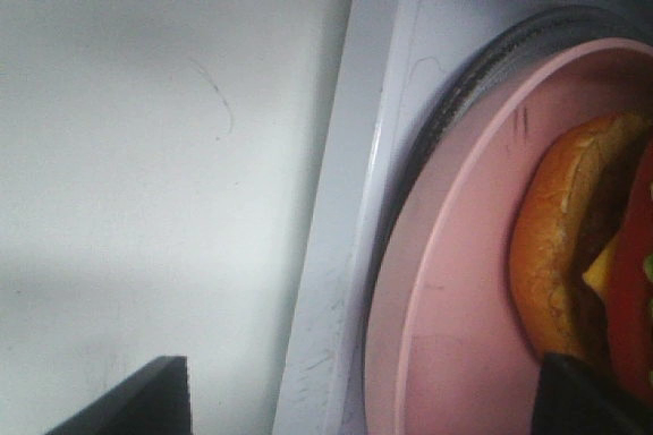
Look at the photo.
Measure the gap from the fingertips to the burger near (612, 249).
9.4 centimetres, roughly.

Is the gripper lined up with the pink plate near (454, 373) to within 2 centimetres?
No.

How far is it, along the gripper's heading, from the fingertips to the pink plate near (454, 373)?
6.7 centimetres more.

